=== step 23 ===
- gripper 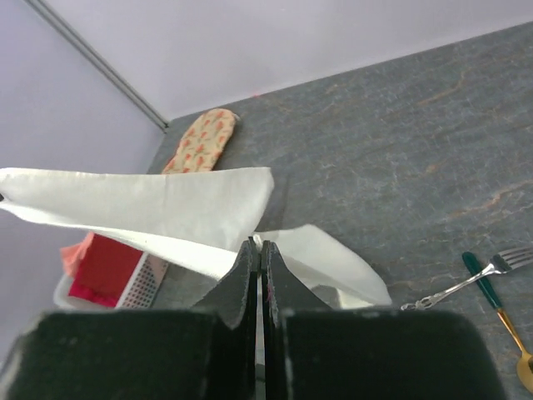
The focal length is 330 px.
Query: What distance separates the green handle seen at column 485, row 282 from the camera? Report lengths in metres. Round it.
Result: Looks like 0.44 m.
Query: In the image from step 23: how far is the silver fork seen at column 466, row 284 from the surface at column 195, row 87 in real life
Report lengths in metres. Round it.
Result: Approximately 0.90 m.
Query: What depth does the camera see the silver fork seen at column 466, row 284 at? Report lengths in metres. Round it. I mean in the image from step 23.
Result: Close to 0.45 m.
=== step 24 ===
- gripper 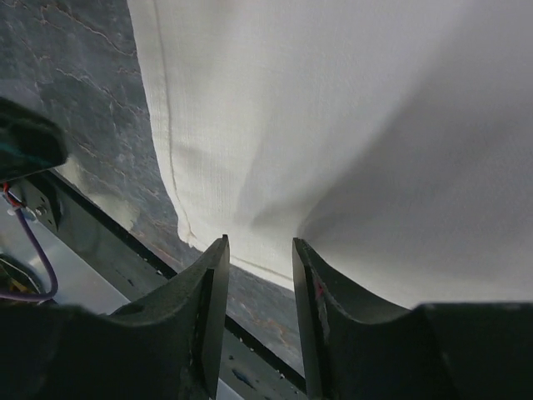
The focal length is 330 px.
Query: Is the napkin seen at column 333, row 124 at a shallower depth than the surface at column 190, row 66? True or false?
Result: true
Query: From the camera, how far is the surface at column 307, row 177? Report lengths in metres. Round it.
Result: Estimated at 0.13 m.
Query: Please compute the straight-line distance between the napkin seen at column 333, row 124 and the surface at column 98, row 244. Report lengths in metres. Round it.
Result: The distance is about 0.29 m.
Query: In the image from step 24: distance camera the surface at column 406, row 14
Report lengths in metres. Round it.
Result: Roughly 0.08 m from the viewpoint.
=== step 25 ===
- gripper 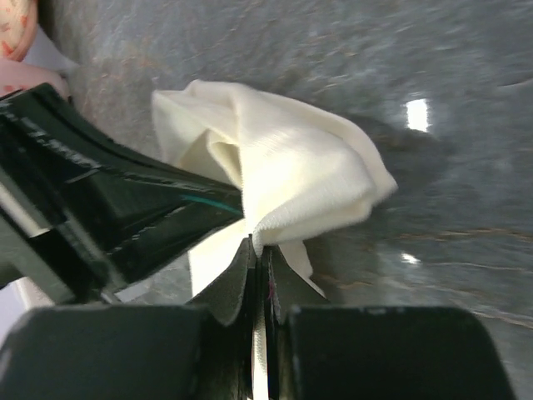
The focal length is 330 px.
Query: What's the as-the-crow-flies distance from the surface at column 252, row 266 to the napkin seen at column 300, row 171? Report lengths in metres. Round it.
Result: I get 0.04 m.
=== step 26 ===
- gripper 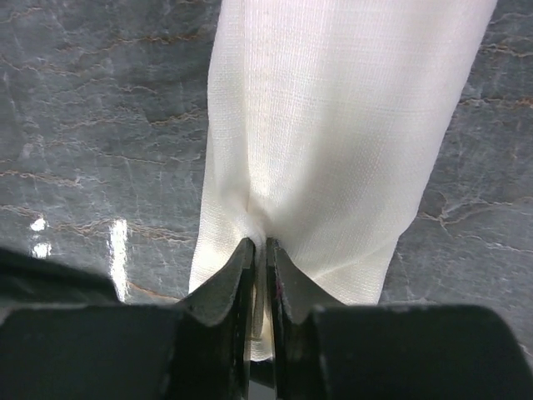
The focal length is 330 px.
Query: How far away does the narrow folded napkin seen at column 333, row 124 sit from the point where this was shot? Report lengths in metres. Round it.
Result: The narrow folded napkin seen at column 333, row 124 sits about 0.13 m away.
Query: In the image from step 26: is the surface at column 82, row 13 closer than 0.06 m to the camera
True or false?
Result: false
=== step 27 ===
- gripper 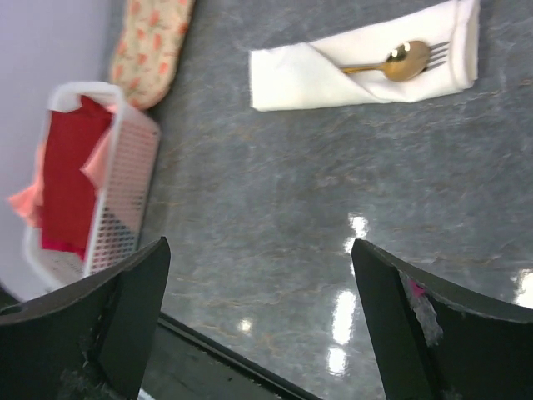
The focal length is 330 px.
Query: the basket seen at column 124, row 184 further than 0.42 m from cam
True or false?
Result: true
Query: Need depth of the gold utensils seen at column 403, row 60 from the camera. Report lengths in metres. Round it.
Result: Close to 0.32 m.
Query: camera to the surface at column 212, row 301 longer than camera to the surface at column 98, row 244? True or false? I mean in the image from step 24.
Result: false
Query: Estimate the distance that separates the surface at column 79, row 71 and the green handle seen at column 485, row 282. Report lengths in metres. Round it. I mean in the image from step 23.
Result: I'd say 1.12 m.
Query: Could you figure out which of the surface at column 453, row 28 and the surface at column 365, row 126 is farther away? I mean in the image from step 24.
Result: The surface at column 365, row 126 is farther.
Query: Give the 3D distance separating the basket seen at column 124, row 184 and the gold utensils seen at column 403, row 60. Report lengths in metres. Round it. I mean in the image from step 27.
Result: About 0.43 m, straight-line.
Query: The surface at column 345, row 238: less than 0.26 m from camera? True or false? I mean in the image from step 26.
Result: true
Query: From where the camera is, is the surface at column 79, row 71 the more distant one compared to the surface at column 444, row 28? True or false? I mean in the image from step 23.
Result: true
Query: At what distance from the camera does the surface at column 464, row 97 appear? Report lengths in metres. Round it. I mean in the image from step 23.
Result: I'd say 0.62 m.
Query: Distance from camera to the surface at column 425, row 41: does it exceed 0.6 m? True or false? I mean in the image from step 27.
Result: false
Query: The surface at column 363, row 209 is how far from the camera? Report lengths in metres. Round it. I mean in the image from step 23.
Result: It's roughly 0.60 m from the lens.
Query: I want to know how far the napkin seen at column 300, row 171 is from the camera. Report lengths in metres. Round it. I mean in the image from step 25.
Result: Roughly 0.13 m from the viewpoint.
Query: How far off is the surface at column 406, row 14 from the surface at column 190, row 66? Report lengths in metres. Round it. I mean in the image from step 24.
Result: That's roughly 0.08 m.
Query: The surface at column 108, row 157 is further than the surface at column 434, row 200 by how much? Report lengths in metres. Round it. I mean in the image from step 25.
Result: By about 0.03 m.
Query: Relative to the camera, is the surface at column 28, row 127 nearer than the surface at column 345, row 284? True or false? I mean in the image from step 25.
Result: true
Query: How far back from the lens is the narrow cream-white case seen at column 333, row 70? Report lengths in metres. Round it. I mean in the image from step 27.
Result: Depth: 0.36 m.
